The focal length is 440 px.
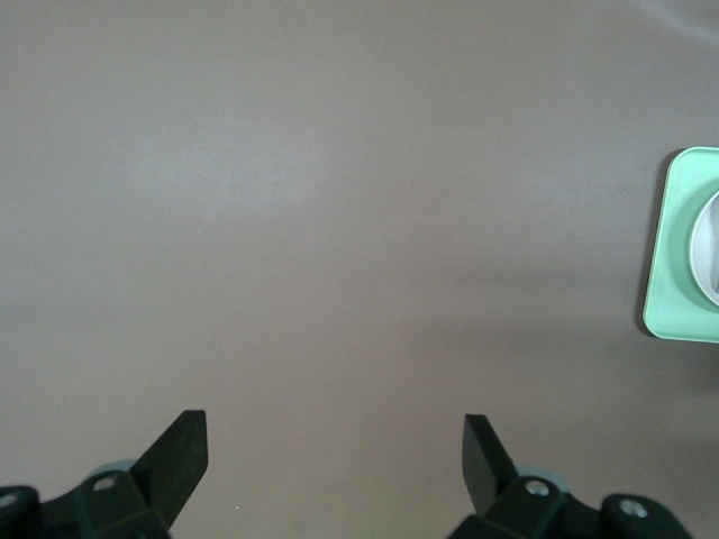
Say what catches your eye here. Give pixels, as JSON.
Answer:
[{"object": "plate", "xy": [709, 246]}]

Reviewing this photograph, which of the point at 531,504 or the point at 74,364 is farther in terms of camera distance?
the point at 74,364

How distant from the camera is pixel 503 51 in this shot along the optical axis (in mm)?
581

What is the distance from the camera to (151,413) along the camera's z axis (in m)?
0.66

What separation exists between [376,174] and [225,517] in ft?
1.89

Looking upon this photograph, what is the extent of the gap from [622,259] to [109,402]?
2.583 feet

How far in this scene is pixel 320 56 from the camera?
0.59 meters

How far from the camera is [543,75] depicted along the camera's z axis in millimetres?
584

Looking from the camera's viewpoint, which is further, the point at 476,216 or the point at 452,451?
the point at 452,451

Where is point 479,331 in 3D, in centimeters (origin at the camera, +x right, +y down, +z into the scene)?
(16.8, 8.3, 63.0)

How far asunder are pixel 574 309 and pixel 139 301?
2.077ft

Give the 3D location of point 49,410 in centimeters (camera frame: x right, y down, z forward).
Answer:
(-48.3, 21.0, 66.5)

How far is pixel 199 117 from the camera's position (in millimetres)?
604

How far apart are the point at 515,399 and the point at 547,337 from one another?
0.10 m

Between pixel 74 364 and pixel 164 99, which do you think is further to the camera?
pixel 74 364

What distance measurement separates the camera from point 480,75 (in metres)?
0.59

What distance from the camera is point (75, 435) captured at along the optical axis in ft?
2.19

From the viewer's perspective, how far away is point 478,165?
60.1 centimetres
